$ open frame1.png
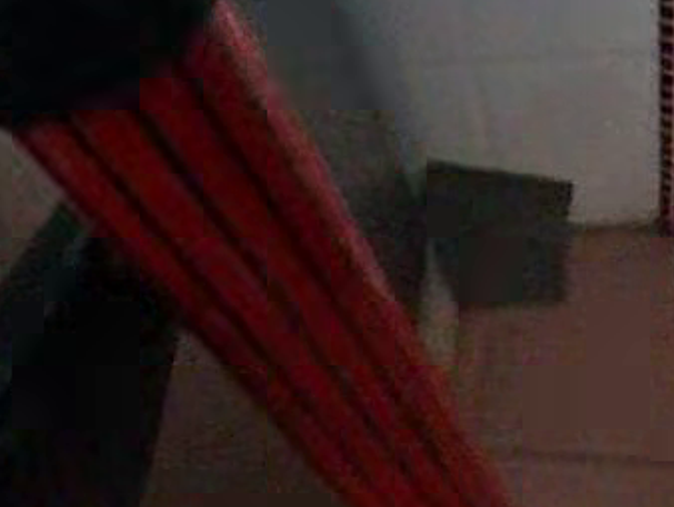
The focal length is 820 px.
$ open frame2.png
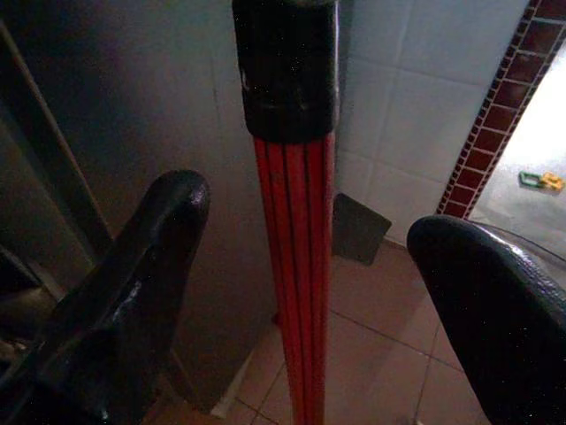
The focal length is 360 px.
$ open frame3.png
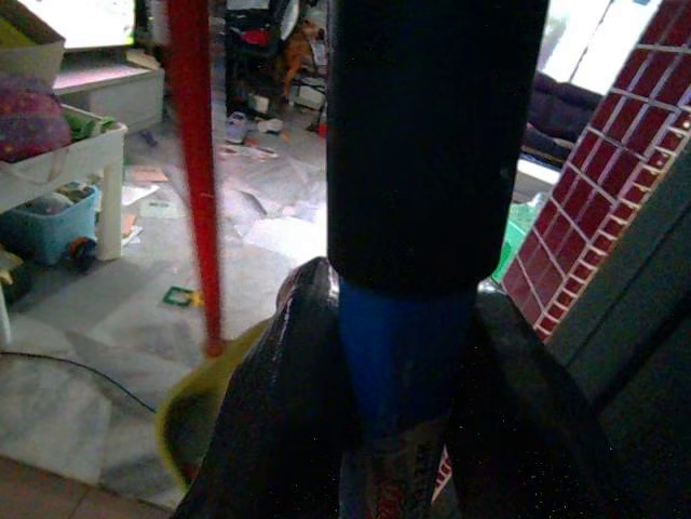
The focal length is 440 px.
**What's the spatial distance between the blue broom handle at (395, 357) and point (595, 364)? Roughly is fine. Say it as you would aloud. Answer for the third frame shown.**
Five hundred seventy-eight millimetres.

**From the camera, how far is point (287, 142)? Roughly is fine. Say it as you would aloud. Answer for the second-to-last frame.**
Eighty-four millimetres.

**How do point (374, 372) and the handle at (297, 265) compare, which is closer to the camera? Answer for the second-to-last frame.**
The handle at (297, 265).

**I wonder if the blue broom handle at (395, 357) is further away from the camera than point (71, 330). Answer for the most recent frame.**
No.

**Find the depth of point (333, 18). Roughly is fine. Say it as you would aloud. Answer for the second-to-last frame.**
Seventy-two millimetres.

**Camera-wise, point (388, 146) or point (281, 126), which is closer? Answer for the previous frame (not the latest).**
Point (281, 126).

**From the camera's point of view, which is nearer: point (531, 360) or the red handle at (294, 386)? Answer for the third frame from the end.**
The red handle at (294, 386).

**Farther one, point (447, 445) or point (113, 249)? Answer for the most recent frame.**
Point (113, 249).

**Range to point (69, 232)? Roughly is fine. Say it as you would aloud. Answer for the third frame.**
One thousand two hundred eighteen millimetres.

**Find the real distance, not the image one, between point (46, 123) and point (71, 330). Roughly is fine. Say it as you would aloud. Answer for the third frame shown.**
Four hundred seventy-four millimetres.

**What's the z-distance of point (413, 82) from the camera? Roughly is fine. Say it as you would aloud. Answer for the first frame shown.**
Eight hundred forty-seven millimetres.

